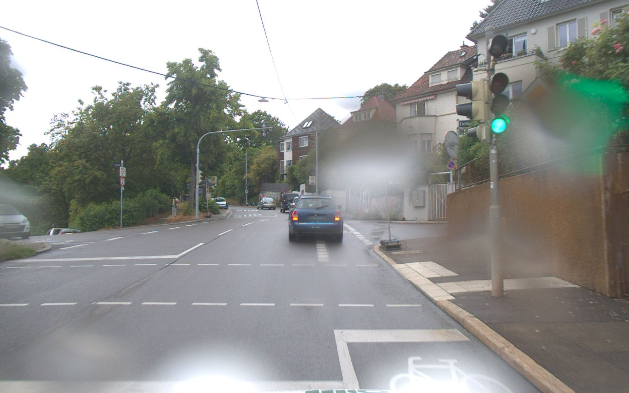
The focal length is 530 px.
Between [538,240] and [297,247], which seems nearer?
[538,240]

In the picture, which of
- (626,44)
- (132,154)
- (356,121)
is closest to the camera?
(626,44)

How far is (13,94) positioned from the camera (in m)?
13.5

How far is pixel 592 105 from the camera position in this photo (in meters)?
8.11

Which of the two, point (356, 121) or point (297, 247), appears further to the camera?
point (356, 121)

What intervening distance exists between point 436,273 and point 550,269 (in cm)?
192

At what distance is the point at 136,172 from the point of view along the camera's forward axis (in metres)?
40.7

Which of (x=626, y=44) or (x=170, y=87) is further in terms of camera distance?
(x=170, y=87)

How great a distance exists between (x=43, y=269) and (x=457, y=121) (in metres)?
40.8

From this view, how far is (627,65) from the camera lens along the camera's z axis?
7.02 metres

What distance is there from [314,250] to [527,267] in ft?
19.2

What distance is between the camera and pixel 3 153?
13332mm

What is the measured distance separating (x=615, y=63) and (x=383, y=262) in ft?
19.9

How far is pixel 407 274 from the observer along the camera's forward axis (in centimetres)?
1014

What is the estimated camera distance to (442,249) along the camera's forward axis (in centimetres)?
1300

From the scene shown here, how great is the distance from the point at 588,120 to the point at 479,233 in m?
4.80

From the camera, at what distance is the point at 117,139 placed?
124ft

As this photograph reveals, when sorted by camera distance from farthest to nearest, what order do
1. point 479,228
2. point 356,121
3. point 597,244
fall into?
point 356,121 → point 479,228 → point 597,244

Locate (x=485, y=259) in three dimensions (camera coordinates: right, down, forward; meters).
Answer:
(3.45, 1.31, 11.01)

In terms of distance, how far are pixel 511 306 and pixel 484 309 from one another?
0.38 m

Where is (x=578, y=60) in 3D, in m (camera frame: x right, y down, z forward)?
(3.79, -1.85, 7.73)

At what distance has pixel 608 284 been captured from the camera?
7.42 meters

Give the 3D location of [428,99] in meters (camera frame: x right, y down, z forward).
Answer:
(10.09, -8.24, 48.91)
